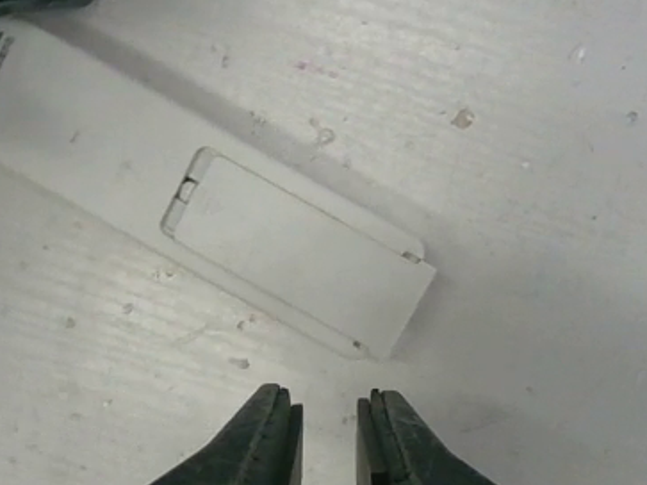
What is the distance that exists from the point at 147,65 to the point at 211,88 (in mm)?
18

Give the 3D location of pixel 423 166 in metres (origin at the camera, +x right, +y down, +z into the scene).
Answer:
(0.027, -0.020, 0.207)

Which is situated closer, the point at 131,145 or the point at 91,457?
the point at 131,145

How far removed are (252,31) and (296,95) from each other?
2.0cm

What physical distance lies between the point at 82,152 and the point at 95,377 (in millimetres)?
66

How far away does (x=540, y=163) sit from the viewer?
205 mm

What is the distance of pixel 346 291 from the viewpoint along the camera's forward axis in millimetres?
203

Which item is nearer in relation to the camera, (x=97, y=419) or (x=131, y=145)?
(x=131, y=145)

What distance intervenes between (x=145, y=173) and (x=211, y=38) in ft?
0.140

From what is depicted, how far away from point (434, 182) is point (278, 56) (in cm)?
5.3

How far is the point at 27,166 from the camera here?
0.650ft

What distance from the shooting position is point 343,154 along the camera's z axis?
209 millimetres

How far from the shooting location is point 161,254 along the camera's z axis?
19.7 centimetres

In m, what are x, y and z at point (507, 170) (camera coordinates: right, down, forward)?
(0.049, -0.019, 0.205)

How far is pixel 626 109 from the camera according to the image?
20.2cm

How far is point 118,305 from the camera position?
0.218m

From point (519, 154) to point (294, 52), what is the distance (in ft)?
0.213

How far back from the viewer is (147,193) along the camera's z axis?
0.195m

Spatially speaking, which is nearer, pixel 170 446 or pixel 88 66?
pixel 88 66

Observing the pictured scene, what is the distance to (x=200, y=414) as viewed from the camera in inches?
8.59

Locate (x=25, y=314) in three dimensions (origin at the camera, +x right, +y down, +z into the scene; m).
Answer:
(-0.085, 0.021, 0.221)
